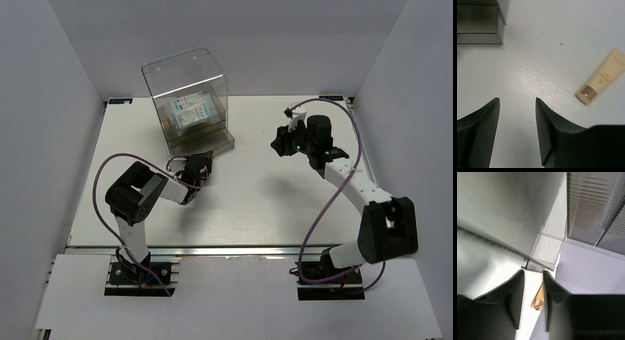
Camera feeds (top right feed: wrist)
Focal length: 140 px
Would the gripper have to move left or right to meet the tan cone-shaped tube at 605,77?
right
Tool tip moves 60mm along its heading. Still short of the tan cone-shaped tube at 605,77 afterwards? Return a boolean.
True
